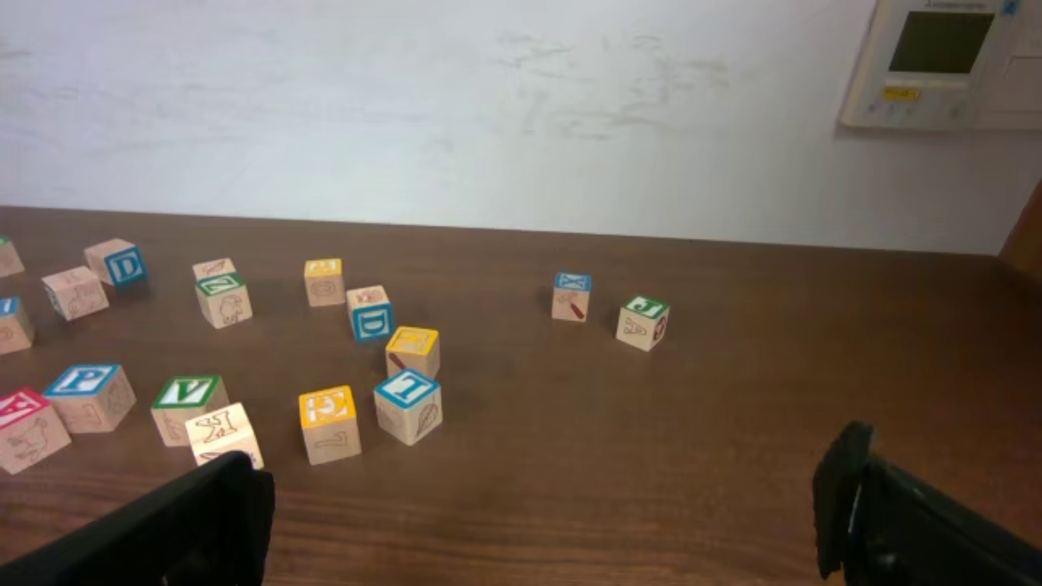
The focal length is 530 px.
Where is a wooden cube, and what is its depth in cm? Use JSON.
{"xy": [328, 406], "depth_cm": 31.3}
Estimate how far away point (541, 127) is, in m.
0.585
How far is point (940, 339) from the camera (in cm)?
47.0
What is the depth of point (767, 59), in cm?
54.7
